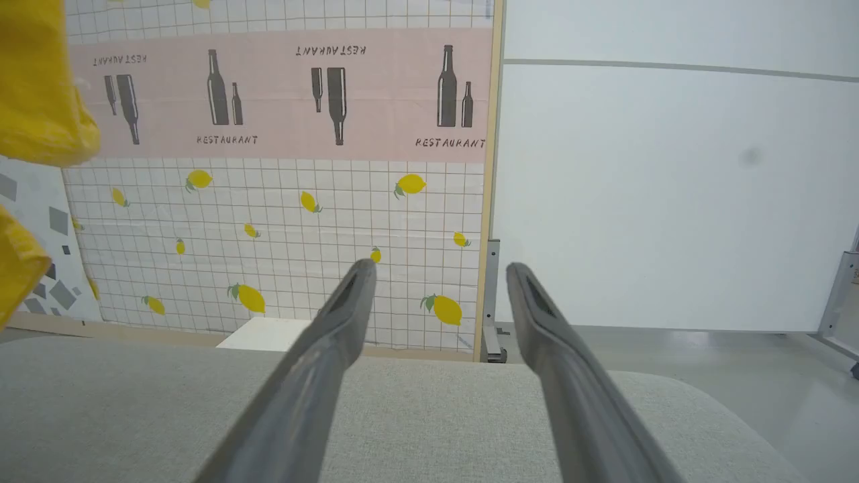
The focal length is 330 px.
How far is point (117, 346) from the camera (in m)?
0.464
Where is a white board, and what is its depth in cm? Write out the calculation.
Position in the image: (675, 210)
Edge pixels: (671, 327), (682, 70)
Size in pixels = sqrt((682 - 671)^2 + (327 - 70)^2) = 257 px
Real size: about 77.7 cm
Distance = focal length * real size / size in pixels = 330 * 77.7 / 257 = 99.8 cm
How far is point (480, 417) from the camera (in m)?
0.343
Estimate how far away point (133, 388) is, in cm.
37.0
